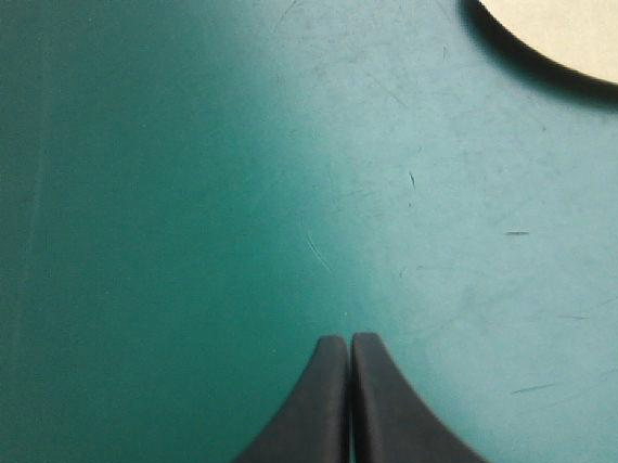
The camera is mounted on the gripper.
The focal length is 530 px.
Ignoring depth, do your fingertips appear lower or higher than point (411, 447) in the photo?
higher
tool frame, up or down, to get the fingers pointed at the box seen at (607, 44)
up
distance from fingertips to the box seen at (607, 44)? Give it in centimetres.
around 20.9 centimetres
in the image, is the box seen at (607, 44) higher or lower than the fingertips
higher
